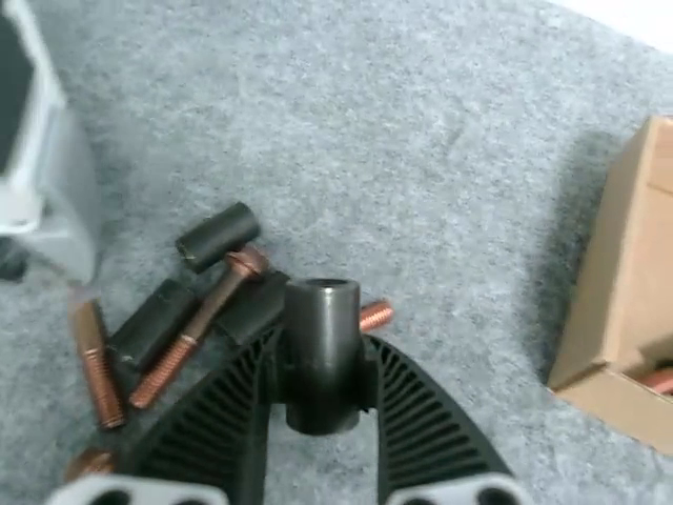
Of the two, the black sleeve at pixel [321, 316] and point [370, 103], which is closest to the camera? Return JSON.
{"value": "black sleeve at pixel [321, 316]"}
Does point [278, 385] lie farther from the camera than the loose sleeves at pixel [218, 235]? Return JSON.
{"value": false}
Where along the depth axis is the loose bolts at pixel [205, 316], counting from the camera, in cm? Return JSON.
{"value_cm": 18.5}
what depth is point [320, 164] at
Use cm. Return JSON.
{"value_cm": 24.3}
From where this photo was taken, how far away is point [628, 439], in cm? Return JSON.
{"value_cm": 19.0}
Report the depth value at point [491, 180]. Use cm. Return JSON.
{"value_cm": 25.4}
